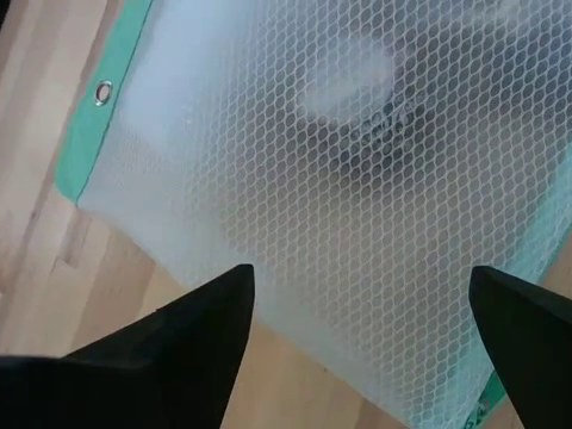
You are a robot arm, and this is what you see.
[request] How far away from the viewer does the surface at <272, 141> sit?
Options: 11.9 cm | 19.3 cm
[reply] 19.3 cm
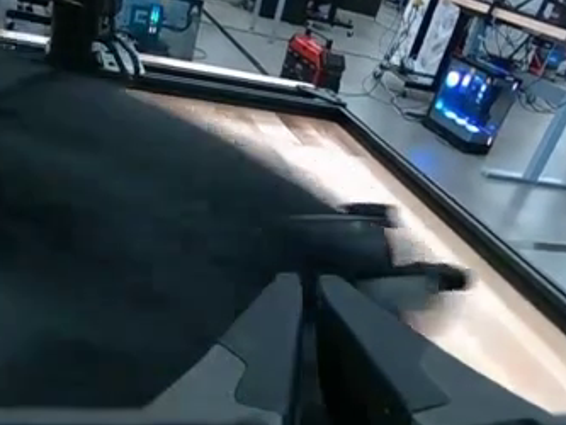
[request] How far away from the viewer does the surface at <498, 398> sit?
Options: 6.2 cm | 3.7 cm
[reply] 6.2 cm
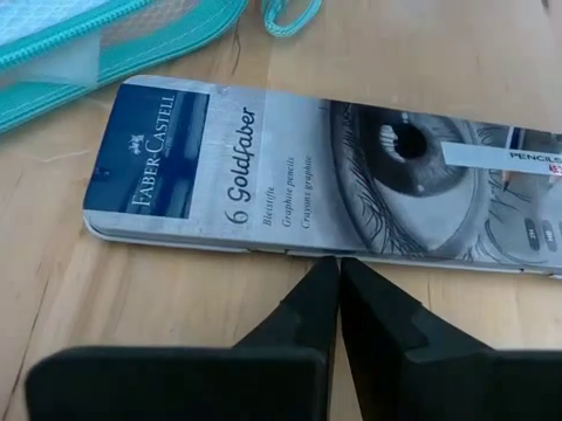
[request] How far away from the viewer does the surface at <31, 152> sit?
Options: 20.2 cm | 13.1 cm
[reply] 13.1 cm
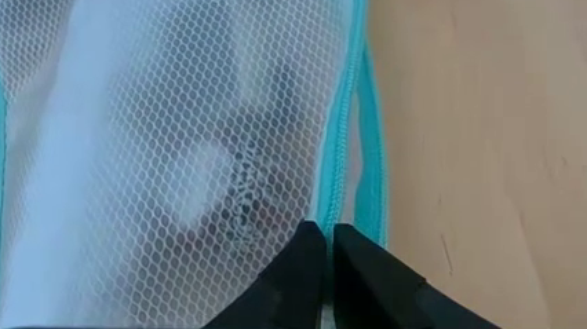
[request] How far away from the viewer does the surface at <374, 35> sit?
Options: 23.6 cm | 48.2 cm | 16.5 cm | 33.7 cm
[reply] 23.6 cm
